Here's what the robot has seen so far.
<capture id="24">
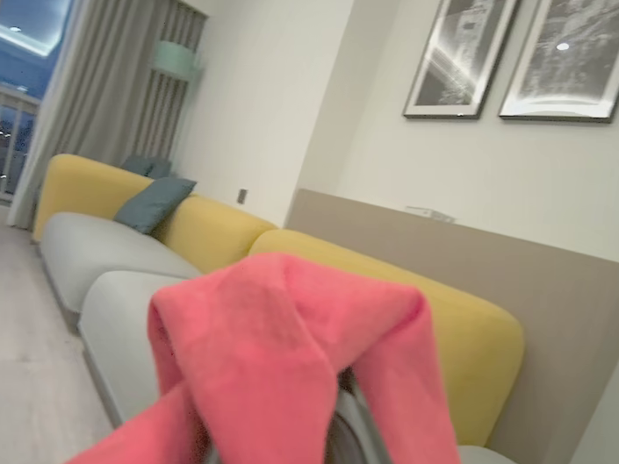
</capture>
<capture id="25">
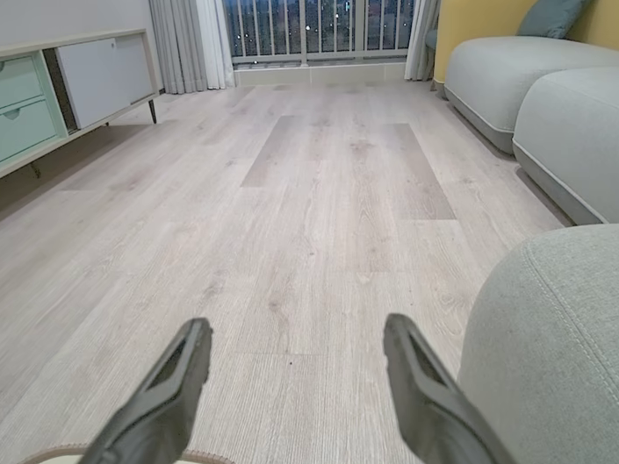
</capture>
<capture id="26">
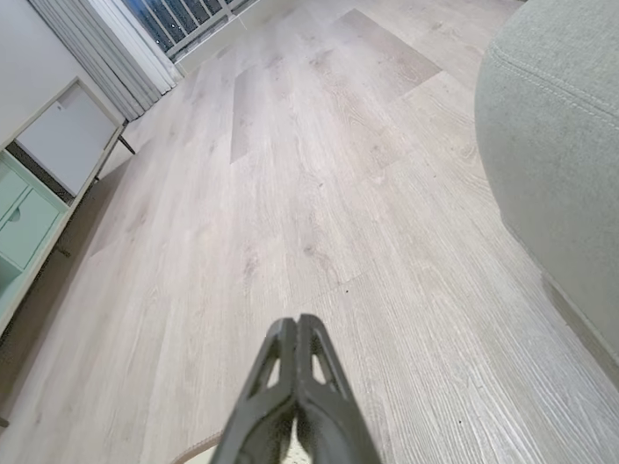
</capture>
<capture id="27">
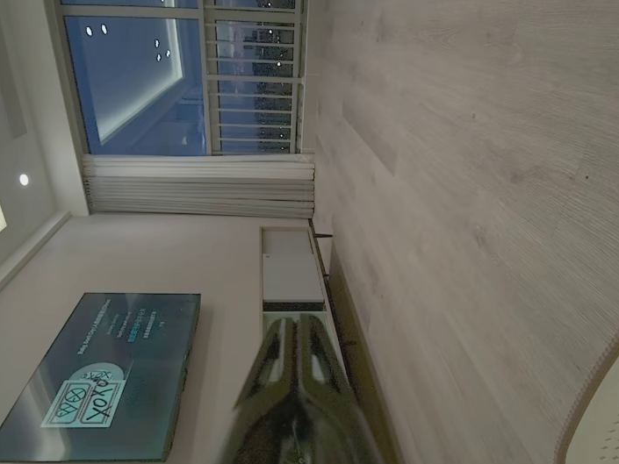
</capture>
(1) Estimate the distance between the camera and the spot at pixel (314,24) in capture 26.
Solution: 2.54 m
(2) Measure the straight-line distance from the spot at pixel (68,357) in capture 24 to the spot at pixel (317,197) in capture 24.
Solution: 1.27 m
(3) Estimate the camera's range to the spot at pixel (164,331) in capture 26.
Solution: 1.09 m
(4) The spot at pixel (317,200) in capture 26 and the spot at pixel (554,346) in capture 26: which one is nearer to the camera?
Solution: the spot at pixel (554,346) in capture 26
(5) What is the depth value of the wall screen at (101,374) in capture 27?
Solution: 1.93 m
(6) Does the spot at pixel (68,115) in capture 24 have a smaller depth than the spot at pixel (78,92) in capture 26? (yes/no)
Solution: no
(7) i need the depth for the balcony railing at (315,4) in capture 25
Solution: 3.88 m
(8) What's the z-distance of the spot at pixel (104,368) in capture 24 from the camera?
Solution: 1.25 m
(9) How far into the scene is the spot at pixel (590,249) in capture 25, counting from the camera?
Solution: 0.46 m
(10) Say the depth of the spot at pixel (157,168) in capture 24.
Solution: 3.56 m
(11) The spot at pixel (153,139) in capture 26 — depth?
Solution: 2.82 m
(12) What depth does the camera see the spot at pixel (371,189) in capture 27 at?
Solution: 2.05 m
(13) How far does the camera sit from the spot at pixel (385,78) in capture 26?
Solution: 1.47 m
